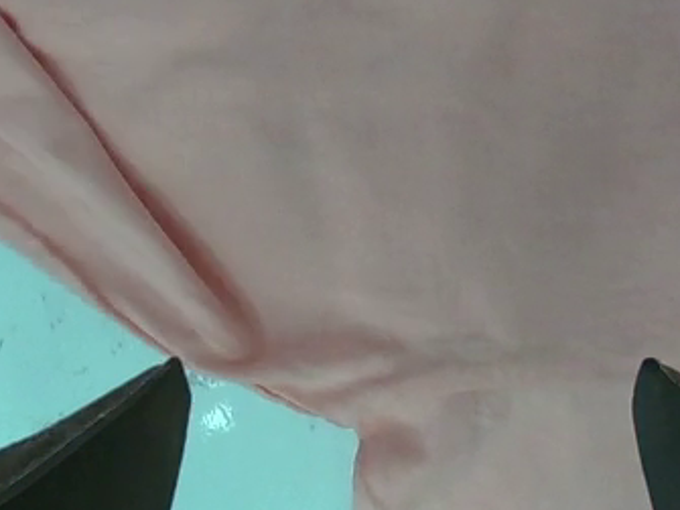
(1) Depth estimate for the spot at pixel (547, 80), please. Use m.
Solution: The camera is 0.196 m from the spot at pixel (547, 80).
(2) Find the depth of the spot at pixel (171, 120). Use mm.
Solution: Close to 243 mm.
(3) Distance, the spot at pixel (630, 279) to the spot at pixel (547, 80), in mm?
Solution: 56 mm
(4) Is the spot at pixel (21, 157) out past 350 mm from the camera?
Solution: No.
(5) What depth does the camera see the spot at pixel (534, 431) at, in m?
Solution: I'd estimate 0.224 m.
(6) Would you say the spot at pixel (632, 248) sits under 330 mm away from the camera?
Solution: Yes.
